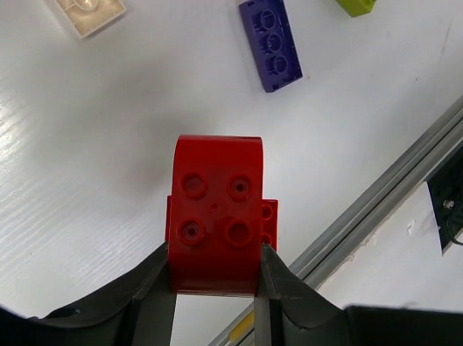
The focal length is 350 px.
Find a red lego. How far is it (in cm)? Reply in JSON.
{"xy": [214, 214], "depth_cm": 12.0}
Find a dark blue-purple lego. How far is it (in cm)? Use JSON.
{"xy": [270, 44], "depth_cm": 25.6}
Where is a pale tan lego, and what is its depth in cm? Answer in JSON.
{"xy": [88, 13], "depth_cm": 18.5}
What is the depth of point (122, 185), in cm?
23.7
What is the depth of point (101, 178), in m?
0.229
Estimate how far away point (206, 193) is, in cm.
12.1
